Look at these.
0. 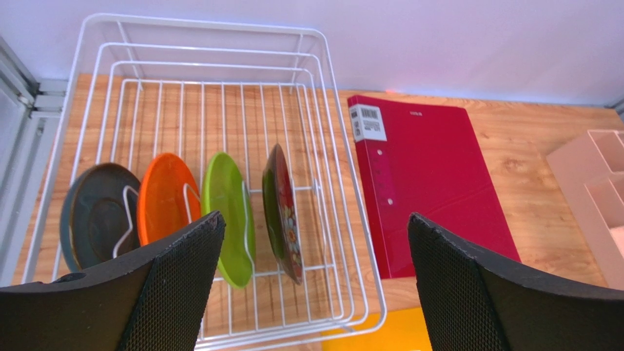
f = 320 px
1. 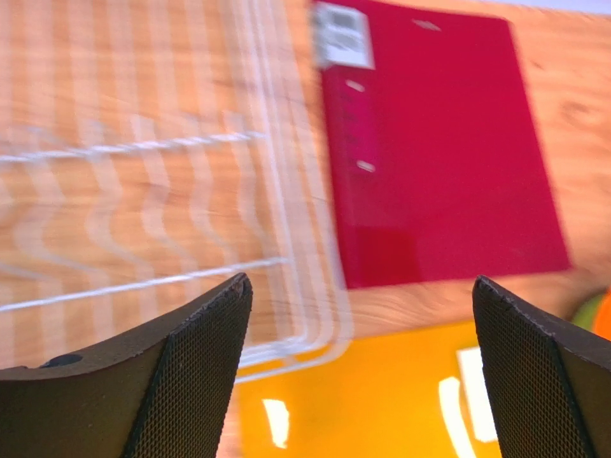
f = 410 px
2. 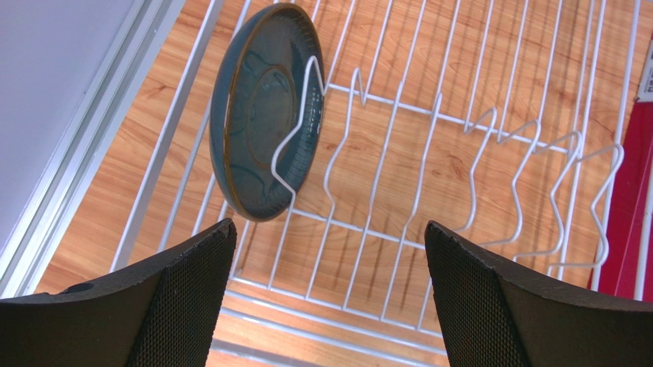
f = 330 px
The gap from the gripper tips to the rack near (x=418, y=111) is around 19.4 cm.
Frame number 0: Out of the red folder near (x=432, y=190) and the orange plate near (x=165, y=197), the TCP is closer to the orange plate.
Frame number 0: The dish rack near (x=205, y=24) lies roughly 38.2 cm from the fingertips.
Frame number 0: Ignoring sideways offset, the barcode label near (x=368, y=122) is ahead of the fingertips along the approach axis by 34.0 cm.
